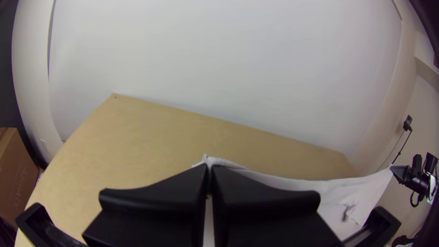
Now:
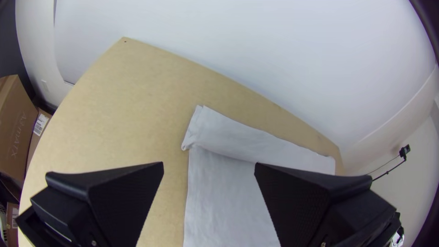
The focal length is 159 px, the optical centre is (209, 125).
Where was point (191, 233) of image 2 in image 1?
out of view
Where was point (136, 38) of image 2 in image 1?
[126, 94]
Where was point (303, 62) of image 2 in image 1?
[282, 84]
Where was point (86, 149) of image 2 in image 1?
[87, 192]
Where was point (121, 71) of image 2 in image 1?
[116, 123]
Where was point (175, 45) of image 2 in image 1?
[162, 97]
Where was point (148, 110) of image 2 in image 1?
[145, 155]
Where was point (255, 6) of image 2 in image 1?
[224, 44]
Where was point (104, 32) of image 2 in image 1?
[97, 91]
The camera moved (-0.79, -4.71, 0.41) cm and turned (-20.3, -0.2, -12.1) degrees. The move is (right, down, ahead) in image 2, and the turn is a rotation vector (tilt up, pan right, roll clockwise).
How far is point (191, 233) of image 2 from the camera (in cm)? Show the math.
Match in image 1: out of view, so can't triangulate
Depth ≈ 22.8 cm
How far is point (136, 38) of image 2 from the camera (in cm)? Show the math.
Match in image 1: (126, 94)
Lens distortion: too large to triangulate
Depth ≈ 40.6 cm
